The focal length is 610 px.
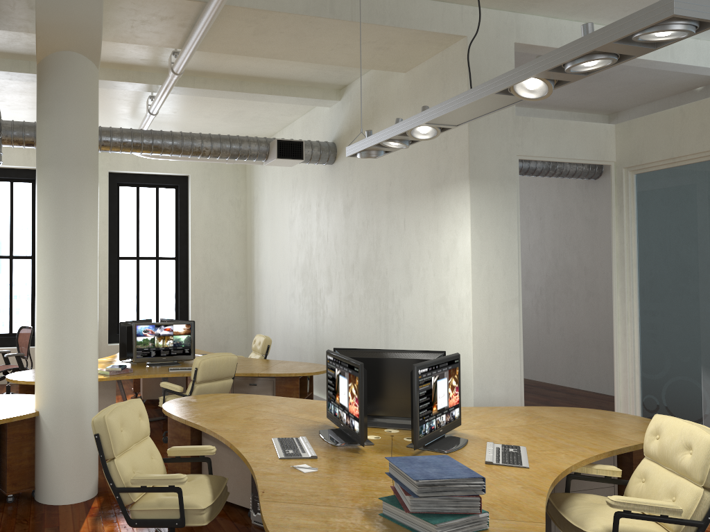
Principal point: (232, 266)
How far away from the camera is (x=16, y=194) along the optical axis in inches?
699

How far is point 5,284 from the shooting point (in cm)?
1752

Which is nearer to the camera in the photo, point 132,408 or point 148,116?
point 132,408

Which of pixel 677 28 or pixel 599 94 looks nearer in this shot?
pixel 677 28

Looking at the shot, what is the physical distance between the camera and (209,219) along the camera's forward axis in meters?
12.2

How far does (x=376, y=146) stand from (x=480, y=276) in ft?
5.91

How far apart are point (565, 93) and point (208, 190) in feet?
20.9

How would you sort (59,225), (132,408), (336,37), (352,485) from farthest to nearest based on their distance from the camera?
1. (336,37)
2. (59,225)
3. (132,408)
4. (352,485)

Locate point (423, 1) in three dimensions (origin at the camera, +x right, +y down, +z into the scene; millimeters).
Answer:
(1784, -2475, 5739)

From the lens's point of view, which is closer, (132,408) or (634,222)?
(132,408)

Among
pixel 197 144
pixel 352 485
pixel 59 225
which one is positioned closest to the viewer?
pixel 352 485

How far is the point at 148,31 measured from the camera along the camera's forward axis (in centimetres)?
573

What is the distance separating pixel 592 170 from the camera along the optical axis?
9.80 metres

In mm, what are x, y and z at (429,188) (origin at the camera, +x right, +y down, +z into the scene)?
(2067, -810, 6440)

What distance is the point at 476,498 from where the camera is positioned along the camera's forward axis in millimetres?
2558

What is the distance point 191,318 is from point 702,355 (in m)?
8.25

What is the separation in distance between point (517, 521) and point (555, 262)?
30.5 ft

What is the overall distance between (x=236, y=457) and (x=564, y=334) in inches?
320

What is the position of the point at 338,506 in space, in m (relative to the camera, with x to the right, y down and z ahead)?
(0.49, 1.12, 2.86)

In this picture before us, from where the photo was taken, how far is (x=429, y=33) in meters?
5.80

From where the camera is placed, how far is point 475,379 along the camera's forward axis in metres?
5.78

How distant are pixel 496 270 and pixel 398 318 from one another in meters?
1.40

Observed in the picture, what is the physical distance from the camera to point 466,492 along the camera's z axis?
2572 millimetres
